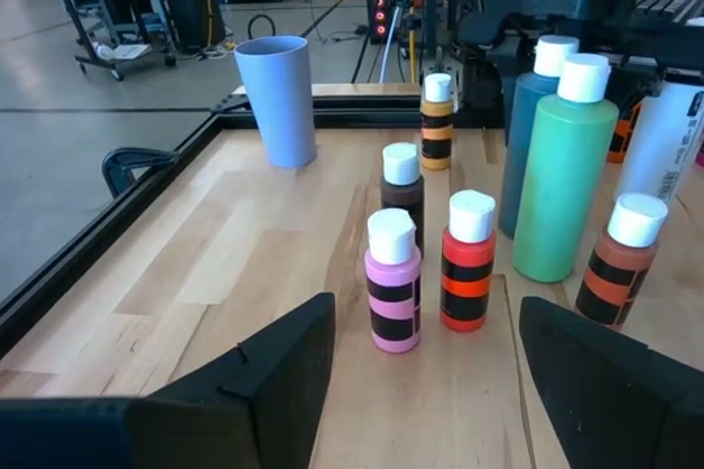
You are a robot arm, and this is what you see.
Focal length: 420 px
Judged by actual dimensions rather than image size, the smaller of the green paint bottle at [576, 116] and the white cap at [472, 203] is the white cap.
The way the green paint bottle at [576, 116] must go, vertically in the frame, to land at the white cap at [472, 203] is down.
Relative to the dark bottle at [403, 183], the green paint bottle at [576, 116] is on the right in the image.
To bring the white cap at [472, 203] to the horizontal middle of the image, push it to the left.
